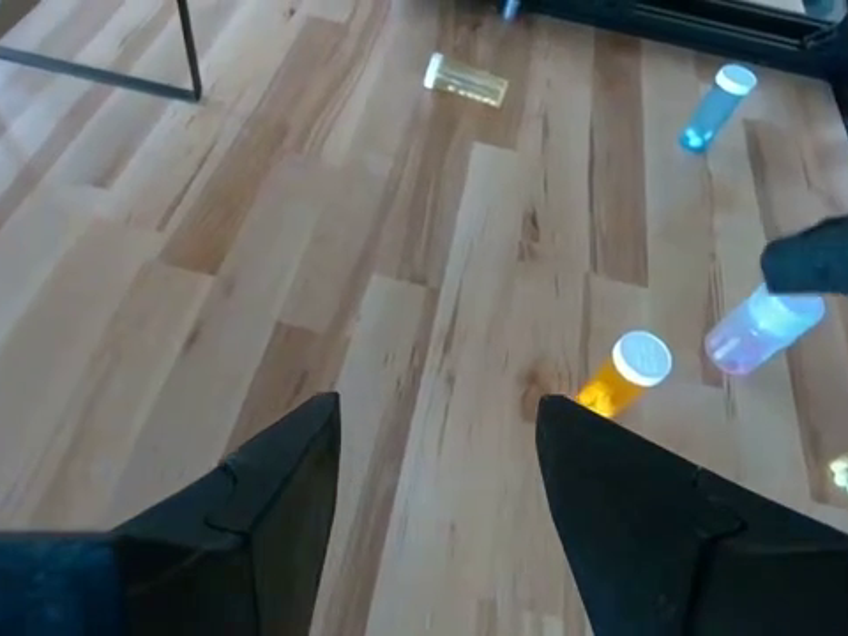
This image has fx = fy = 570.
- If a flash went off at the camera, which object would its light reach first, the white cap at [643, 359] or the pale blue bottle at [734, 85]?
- the white cap
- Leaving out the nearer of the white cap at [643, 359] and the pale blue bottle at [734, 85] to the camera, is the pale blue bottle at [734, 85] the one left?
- yes
